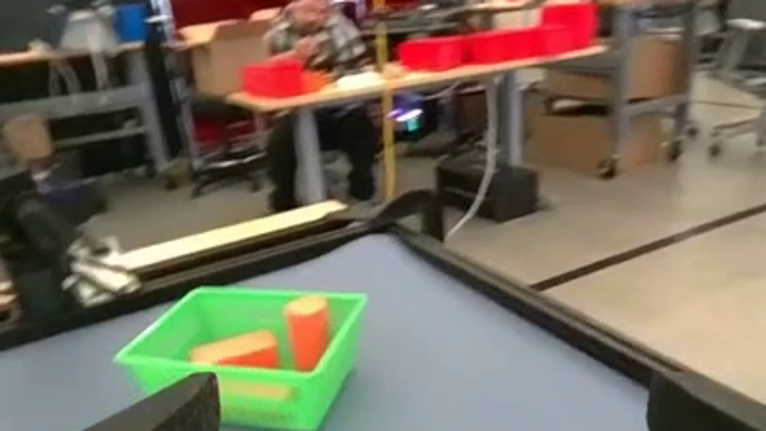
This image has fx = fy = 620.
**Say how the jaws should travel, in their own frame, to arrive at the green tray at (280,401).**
Left by 7.3 centimetres, down by 15.2 centimetres and forward by 25.3 centimetres

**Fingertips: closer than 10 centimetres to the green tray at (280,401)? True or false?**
False

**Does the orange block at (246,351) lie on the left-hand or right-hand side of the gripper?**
Left

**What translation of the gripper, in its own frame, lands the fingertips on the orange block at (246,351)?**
Left by 10.8 centimetres, down by 14.9 centimetres and forward by 31.7 centimetres

